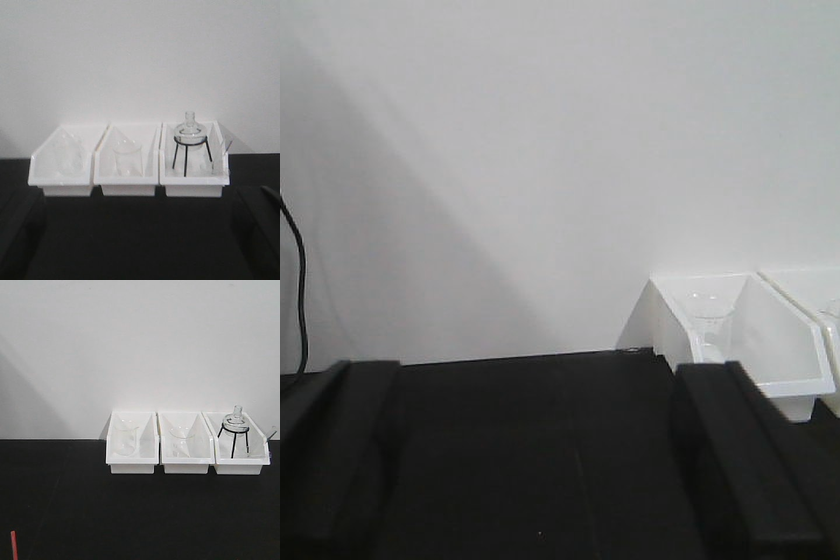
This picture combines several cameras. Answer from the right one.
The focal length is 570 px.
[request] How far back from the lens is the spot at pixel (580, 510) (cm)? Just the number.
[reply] 58
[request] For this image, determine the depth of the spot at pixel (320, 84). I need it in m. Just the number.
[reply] 0.70
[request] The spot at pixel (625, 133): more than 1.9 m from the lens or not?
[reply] no
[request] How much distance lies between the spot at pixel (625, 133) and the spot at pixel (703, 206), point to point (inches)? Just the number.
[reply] 6
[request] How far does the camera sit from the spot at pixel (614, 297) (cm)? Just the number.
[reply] 85
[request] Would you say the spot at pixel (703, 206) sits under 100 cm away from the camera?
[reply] yes
